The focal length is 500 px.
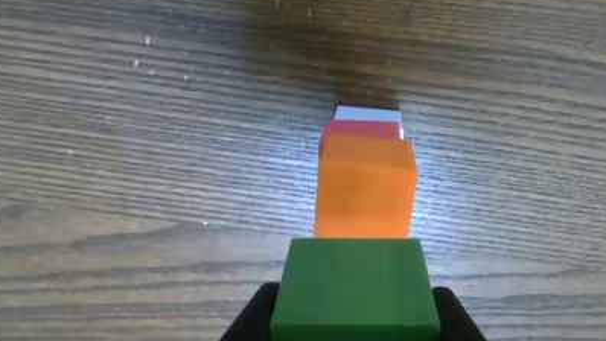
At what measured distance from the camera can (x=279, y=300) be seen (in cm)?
8.2

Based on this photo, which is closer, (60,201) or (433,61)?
(433,61)

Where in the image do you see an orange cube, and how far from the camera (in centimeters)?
(366,186), 12.7 centimeters

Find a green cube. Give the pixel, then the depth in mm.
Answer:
(355, 315), 78 mm

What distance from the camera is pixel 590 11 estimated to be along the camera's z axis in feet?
0.577

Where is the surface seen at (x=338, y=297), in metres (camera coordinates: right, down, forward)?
(0.006, 0.021, 0.083)

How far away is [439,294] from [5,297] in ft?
0.816

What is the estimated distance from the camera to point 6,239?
249 millimetres

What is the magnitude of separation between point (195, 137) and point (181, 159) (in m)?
0.012

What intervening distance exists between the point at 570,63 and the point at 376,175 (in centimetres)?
11.0

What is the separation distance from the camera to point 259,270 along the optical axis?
236 mm

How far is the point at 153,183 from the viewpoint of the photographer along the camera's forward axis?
0.228 meters

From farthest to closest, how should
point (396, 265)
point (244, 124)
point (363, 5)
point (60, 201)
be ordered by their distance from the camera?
point (60, 201), point (244, 124), point (363, 5), point (396, 265)

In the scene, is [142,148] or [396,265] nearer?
[396,265]

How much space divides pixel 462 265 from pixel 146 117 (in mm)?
153

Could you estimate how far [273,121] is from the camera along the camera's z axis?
0.210m

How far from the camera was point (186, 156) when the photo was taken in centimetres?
22.1

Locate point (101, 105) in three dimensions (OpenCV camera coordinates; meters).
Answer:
(-0.084, -0.027, 0.218)

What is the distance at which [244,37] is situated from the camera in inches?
7.84
